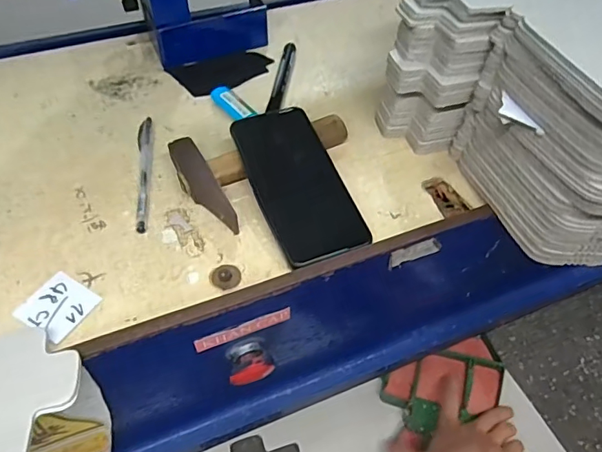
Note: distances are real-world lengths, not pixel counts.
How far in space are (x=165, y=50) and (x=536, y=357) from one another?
62.2cm

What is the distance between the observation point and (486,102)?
417mm

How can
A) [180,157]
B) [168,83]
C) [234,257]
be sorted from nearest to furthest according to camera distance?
[234,257], [180,157], [168,83]

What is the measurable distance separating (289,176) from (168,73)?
9.74 inches

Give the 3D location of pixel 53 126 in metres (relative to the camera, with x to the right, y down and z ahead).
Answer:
(-0.255, -0.102, 0.501)

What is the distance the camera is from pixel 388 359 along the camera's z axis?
1.818ft

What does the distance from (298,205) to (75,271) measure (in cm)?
18.6

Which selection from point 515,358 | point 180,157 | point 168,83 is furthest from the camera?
point 515,358

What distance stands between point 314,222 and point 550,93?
0.198 metres

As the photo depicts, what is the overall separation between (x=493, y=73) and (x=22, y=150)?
0.446 metres

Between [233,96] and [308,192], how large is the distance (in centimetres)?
16.5

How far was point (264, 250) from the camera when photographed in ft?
1.330

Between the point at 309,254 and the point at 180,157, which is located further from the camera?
the point at 180,157

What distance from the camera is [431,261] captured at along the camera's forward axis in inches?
22.15

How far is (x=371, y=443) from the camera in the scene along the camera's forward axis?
57.8 centimetres

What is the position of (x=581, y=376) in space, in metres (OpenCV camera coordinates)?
(0.375, 0.201, 0.650)

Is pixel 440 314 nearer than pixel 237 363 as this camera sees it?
No

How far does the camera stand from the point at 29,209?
1.404ft

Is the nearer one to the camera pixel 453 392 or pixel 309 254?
pixel 309 254

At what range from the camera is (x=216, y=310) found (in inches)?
14.08

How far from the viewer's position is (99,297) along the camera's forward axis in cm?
37.3

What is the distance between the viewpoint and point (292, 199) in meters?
0.411

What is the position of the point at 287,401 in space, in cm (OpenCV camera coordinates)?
(-1.5, 18.7, 51.6)
